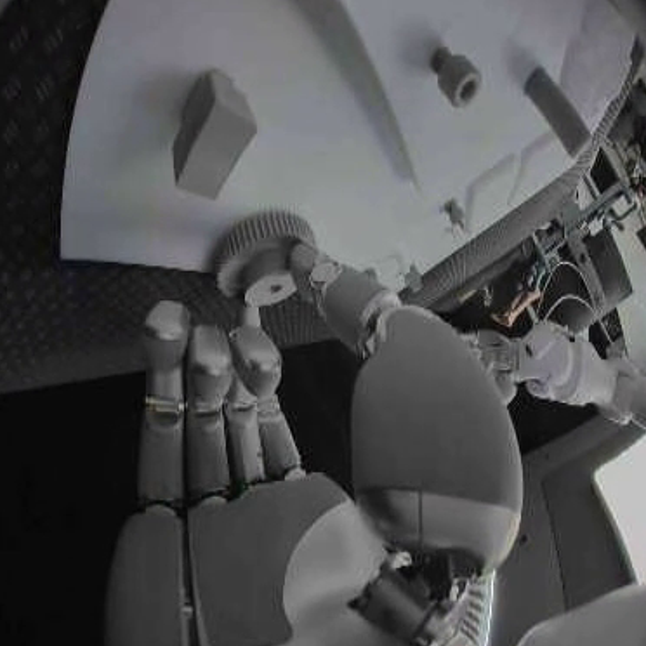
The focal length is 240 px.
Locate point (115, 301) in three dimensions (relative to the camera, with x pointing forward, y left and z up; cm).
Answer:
(10.5, 12.2, 1.3)

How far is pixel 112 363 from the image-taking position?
15.3 cm

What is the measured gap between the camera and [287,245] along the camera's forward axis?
0.125 meters

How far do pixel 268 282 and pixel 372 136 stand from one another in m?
0.082

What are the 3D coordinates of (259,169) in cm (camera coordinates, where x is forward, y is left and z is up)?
(9.0, 2.6, 5.3)

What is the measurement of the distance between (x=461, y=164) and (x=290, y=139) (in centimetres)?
12.2

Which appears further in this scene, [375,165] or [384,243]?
[384,243]

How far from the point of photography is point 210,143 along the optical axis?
1.75 inches

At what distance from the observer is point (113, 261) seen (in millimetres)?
85

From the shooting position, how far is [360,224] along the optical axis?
0.160 m

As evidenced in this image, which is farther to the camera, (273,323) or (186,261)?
(273,323)

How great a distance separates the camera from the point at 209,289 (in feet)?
0.486

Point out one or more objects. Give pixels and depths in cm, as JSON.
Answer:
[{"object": "small gear", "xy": [256, 252], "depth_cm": 11.8}]

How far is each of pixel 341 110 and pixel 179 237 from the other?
8.6 cm

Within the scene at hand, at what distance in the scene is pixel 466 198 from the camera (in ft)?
0.608

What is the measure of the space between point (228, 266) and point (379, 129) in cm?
9.2

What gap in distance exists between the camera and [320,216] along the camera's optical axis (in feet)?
0.440

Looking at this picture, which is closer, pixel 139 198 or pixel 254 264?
pixel 139 198
